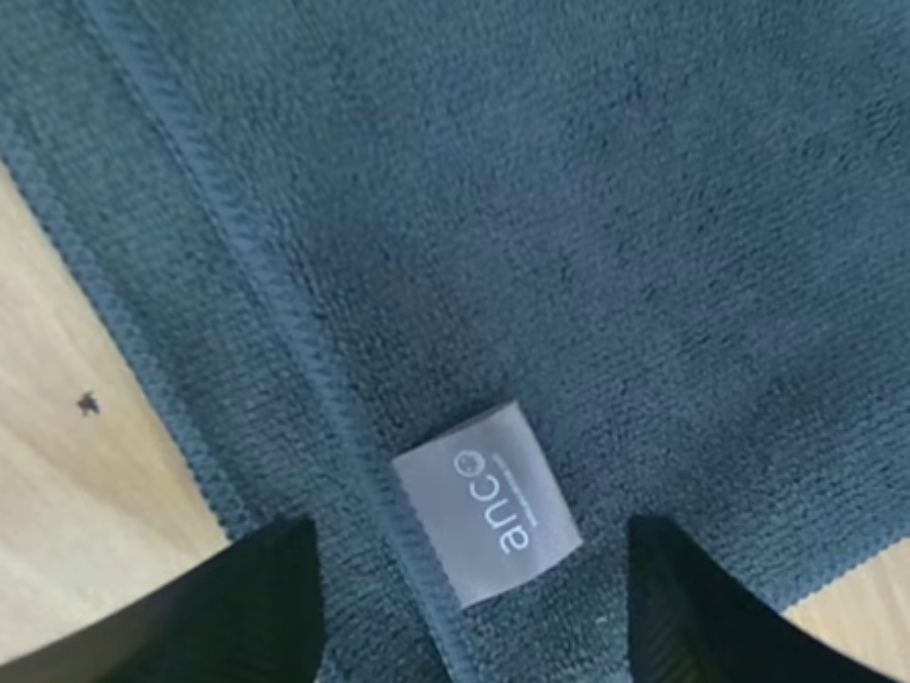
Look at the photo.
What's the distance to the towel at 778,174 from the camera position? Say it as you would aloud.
Sixteen centimetres
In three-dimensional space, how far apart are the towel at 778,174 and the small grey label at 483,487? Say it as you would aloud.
Nine centimetres
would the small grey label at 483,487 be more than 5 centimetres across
No
